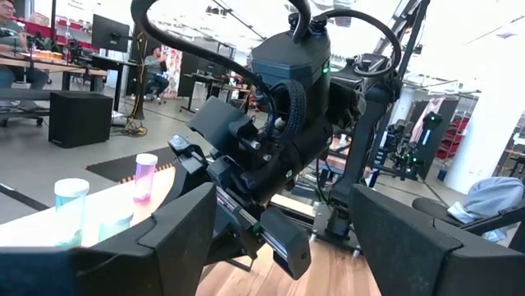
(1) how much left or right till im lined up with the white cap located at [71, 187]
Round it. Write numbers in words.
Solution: Left nineteen centimetres
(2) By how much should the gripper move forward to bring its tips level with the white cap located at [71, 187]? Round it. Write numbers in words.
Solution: Twelve centimetres
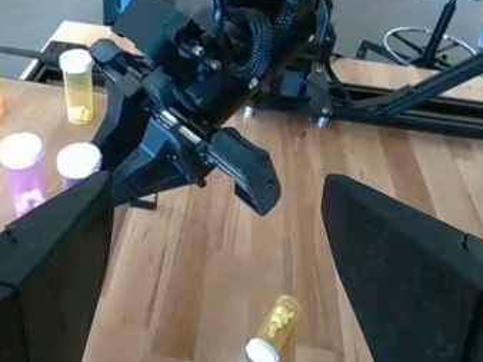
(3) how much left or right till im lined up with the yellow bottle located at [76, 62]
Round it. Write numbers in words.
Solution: Left ten centimetres
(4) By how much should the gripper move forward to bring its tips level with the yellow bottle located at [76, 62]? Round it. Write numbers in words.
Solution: Twenty-seven centimetres
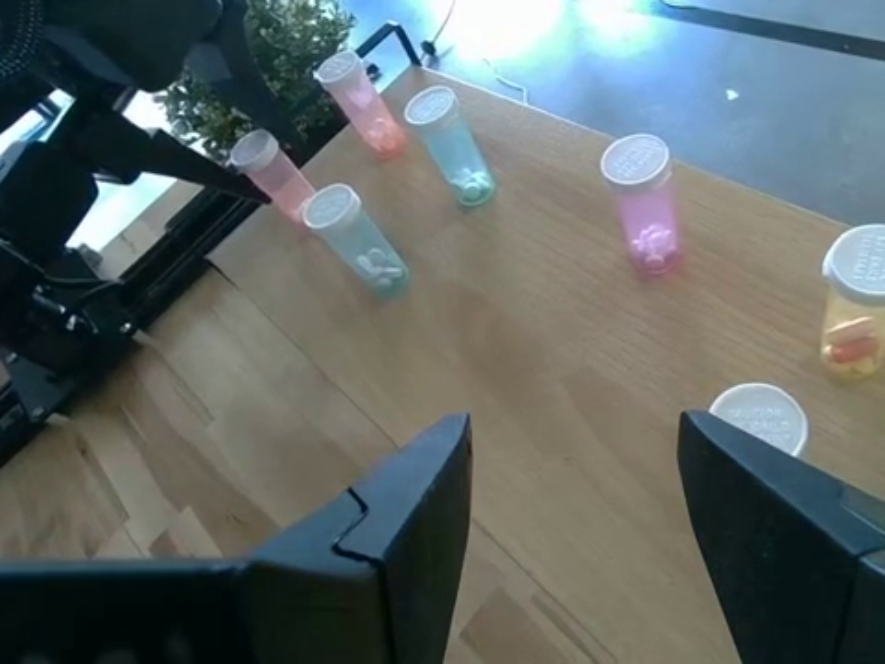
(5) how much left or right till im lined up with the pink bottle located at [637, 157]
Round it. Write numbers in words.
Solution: Right three centimetres
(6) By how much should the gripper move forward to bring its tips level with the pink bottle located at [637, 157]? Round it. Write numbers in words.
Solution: Fourteen centimetres
